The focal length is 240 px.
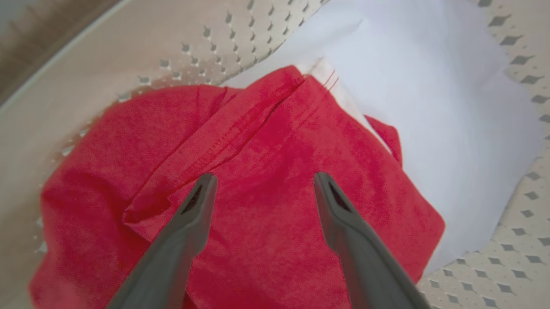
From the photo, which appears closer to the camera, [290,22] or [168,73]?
[168,73]

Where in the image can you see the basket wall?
(180,26)

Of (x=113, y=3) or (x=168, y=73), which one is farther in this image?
(x=168, y=73)

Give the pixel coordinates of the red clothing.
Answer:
(260, 180)

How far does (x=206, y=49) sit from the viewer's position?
14.3 centimetres

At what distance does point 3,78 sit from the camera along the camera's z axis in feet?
0.251

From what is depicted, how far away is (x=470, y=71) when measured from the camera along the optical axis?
0.160m

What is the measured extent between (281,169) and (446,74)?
0.127 metres

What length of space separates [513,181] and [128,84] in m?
0.244

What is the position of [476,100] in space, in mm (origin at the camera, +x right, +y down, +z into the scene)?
(135, -36, 166)

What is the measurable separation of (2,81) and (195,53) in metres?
0.088

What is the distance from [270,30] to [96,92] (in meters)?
0.111

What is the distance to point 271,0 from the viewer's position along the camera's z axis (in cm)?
14.1

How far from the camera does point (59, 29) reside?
80mm

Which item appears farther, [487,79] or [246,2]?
[487,79]

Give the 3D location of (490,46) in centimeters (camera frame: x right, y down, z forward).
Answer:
(12.6, -6.3, 14.4)

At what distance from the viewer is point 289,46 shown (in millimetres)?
176

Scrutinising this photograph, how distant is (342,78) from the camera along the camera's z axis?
17.5 centimetres

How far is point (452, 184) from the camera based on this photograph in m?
0.182
